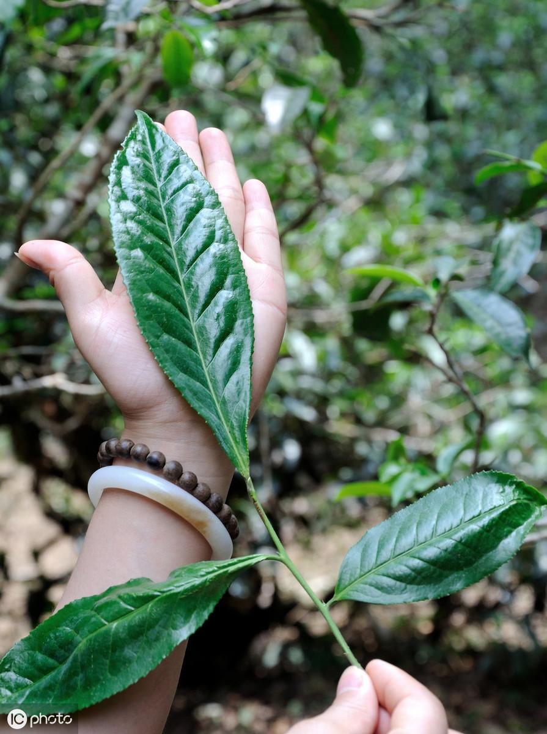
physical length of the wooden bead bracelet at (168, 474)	75mm
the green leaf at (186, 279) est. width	56mm
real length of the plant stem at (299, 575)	96mm
